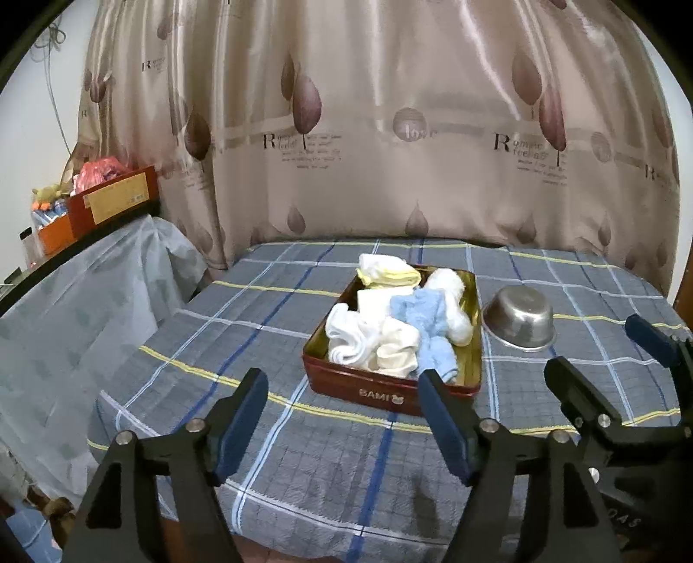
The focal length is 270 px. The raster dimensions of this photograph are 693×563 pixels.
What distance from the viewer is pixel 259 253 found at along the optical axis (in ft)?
2.125

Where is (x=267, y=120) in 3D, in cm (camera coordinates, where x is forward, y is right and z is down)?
(53.8, -18.9, -44.8)

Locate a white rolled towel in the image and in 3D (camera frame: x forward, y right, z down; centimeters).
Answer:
[455, 303], at (31.0, 14.1, 0.6)

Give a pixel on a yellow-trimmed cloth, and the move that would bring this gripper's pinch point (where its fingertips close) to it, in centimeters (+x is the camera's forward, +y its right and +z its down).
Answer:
(388, 273), offset (20.2, 5.9, -6.7)

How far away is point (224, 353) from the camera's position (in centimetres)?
33.7

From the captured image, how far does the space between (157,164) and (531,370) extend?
112.3 centimetres

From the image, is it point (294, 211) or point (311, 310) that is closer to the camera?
point (311, 310)

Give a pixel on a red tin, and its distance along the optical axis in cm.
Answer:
(381, 392), 23.9 cm

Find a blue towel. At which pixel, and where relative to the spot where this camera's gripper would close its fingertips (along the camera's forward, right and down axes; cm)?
(427, 329), offset (14.2, 9.1, -0.2)

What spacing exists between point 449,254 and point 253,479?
20.92 inches

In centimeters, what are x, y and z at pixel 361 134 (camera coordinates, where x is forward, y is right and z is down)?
(50.4, 4.2, -36.3)

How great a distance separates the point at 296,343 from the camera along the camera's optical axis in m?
0.351

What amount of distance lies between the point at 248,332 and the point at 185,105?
62.5 cm

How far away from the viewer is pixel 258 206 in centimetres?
67.2

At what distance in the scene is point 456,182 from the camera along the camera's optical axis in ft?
1.682

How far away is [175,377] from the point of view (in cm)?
29.6

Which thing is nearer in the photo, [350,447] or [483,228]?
[350,447]

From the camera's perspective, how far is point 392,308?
30.1cm

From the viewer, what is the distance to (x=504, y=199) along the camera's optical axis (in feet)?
1.623

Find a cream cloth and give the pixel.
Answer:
(399, 347)

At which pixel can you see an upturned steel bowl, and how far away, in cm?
[520,321], 29.5 cm

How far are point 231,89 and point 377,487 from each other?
777mm

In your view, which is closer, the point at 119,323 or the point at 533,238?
the point at 533,238
